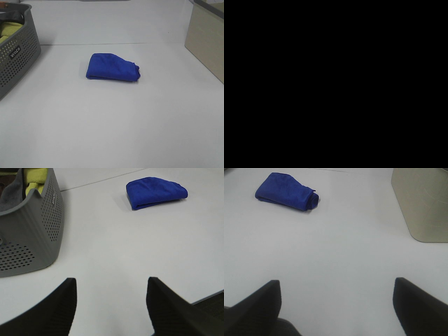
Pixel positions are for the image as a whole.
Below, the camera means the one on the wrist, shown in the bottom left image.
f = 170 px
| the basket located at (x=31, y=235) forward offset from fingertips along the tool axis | 23.8 cm |
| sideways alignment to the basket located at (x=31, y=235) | left by 15.8 cm |
